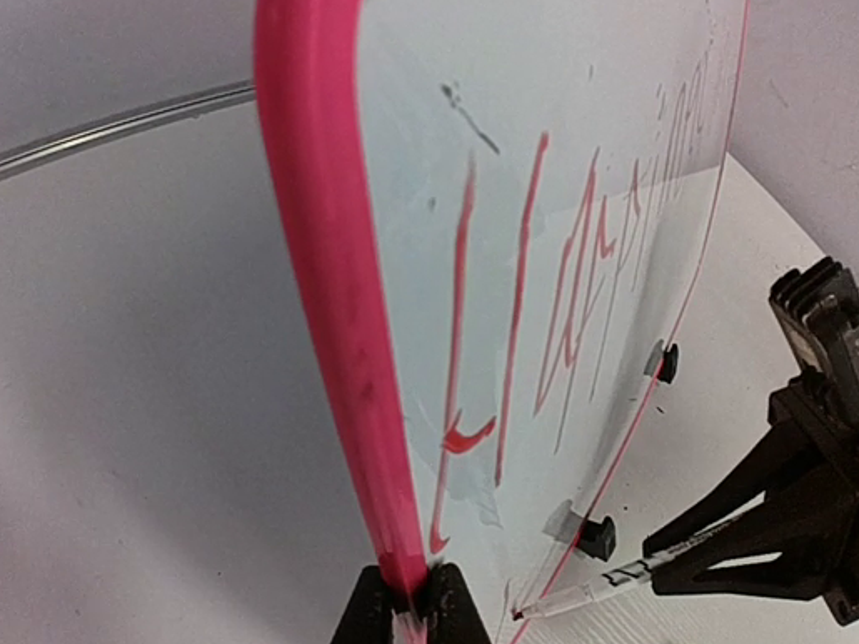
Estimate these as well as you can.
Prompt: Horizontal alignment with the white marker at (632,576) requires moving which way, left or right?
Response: right

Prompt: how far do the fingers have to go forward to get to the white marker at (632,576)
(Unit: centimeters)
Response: approx. 6.1 cm

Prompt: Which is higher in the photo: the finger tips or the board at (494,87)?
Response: the board at (494,87)

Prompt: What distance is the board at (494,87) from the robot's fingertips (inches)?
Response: approx. 3.3 in

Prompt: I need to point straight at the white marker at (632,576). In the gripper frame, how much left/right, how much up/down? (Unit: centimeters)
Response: right 8.1 cm and down 8.9 cm

